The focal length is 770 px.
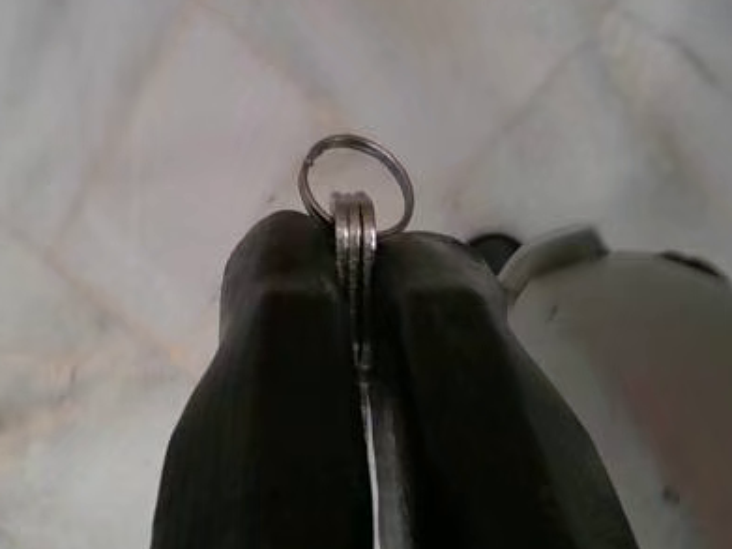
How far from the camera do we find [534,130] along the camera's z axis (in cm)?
62.3

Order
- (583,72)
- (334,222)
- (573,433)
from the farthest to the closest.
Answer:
(583,72), (334,222), (573,433)

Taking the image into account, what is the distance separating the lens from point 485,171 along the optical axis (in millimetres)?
629

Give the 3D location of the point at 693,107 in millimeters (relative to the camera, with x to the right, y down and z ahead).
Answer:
(258, -133, 615)

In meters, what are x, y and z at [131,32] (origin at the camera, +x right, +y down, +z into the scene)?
(-0.202, -0.208, 0.626)

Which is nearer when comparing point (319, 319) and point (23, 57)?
point (319, 319)

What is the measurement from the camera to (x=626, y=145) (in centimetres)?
62.1

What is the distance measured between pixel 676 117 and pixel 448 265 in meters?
0.597

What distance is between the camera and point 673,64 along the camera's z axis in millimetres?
612

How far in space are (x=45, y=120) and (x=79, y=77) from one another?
4.9 centimetres

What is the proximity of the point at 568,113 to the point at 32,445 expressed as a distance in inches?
21.89

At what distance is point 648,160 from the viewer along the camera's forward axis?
0.622 meters

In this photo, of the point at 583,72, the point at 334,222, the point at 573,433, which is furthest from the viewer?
the point at 583,72

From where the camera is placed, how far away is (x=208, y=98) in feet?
2.069

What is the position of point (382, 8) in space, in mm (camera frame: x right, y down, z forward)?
(14, -219, 613)

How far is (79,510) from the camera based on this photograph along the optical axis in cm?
69.7

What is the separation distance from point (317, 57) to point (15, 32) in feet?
0.890

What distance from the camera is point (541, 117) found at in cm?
62.1

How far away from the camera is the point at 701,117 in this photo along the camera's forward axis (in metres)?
0.616

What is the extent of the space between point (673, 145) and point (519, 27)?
0.154m

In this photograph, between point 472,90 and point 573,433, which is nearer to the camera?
point 573,433

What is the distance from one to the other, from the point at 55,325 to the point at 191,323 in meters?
0.128

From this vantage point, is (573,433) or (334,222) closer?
(573,433)
